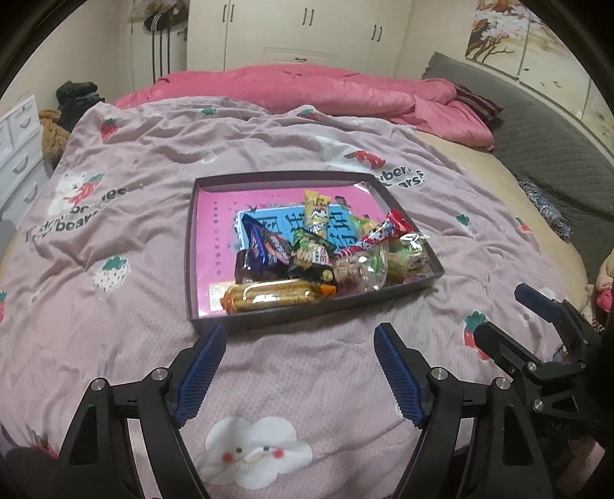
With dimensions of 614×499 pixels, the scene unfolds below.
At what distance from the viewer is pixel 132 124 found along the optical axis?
1.298 ft

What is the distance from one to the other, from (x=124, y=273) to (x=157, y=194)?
5.62 inches

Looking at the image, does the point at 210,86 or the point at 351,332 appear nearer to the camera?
the point at 351,332

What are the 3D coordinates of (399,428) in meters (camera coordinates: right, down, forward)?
(0.093, 0.158, 0.173)

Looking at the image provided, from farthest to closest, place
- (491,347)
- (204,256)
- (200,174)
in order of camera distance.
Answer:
(200,174) > (204,256) > (491,347)

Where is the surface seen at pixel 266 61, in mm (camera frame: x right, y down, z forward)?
(-366, -2068, 1767)

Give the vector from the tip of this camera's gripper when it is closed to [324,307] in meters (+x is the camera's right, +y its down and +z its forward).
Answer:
(0.022, 0.008, 0.096)

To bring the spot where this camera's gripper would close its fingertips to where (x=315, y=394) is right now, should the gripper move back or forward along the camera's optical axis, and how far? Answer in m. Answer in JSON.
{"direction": "forward", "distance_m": 0.059}

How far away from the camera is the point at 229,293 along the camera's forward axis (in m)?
0.197

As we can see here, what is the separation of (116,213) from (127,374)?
0.228 metres

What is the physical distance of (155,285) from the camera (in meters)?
0.223

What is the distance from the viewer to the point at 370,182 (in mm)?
397

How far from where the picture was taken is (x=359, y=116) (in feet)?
2.393

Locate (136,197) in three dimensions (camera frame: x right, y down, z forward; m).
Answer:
(-0.253, -0.100, 0.288)

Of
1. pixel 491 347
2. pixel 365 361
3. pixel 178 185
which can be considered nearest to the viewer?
pixel 491 347

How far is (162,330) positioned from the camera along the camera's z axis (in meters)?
0.194

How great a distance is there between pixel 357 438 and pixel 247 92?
782mm

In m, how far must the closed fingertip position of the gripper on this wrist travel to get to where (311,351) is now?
0.098

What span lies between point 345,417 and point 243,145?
0.461 metres

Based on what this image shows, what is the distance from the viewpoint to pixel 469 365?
0.696ft

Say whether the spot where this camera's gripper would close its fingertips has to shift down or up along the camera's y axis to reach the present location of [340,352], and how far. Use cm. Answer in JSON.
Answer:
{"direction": "down", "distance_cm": 5.3}

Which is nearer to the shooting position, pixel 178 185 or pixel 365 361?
pixel 365 361

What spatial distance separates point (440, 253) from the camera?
1.061 ft

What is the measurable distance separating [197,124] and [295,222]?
1.186 ft

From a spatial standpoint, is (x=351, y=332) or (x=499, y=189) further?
(x=499, y=189)

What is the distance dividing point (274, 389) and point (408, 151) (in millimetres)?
615

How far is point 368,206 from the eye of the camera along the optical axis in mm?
370
